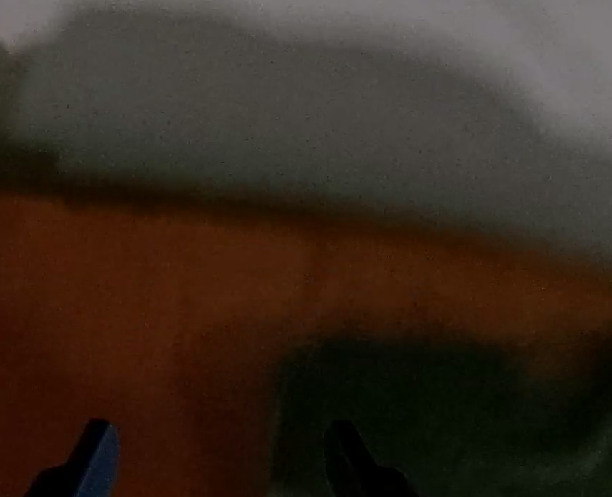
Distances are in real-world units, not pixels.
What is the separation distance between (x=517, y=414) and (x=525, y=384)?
0.036 meters

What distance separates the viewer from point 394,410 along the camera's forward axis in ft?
1.346

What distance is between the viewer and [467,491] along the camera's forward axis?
1.343ft

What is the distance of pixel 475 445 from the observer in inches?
16.68

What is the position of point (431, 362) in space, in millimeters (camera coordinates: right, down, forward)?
(132, 112, 432)

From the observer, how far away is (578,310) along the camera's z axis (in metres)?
0.503

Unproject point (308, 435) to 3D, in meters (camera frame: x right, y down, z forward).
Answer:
(0.007, 0.171, 0.383)

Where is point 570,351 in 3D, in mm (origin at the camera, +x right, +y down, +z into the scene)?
(347, 115, 486)

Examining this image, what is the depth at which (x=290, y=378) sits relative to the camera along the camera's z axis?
0.394 m

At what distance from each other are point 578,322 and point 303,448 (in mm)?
395

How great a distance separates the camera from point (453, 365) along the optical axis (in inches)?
17.24

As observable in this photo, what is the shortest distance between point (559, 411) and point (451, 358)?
0.189m

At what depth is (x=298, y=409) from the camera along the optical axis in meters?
0.388

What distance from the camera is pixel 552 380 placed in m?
0.469

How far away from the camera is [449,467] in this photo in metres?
0.411
